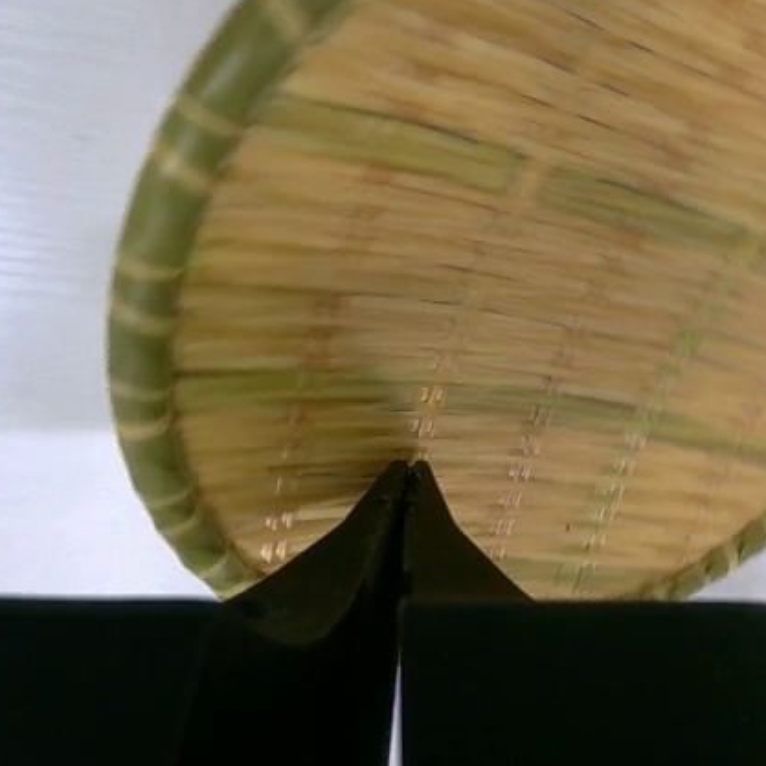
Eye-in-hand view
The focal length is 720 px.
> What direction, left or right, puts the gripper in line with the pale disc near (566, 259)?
right
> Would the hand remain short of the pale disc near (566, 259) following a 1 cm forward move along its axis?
yes
